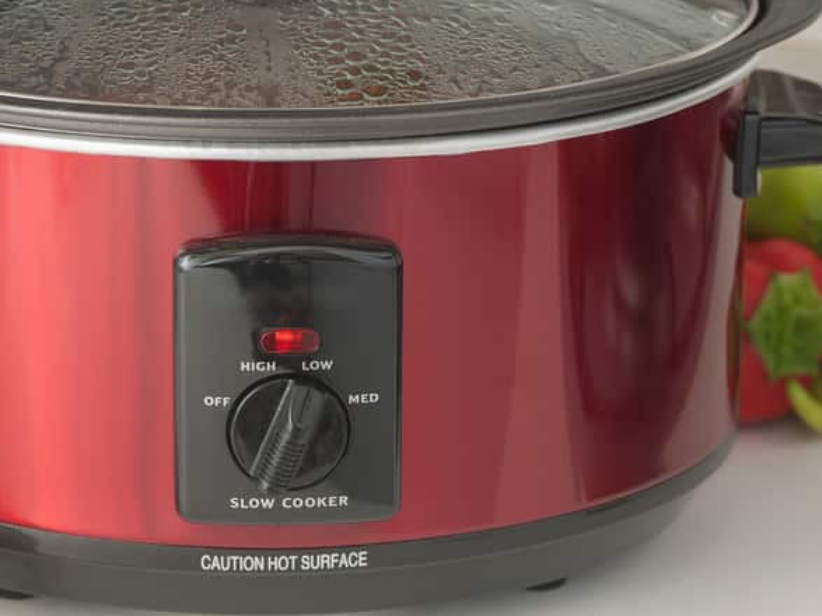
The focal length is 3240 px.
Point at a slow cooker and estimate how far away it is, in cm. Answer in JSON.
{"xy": [272, 233], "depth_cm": 102.2}
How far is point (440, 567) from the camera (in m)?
1.06
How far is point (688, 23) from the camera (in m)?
1.10
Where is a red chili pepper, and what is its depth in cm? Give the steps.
Location: (793, 333)
Opposite edges: (789, 413), (797, 242)
Span in pixels = √((797 - 789)² + (413 - 242)²) = 171 px
Real span ≈ 6.5 cm
Depth = focal length · real span / span in pixels = 3240 · 6.5 / 171 = 123.2 cm
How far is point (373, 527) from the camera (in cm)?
104.8
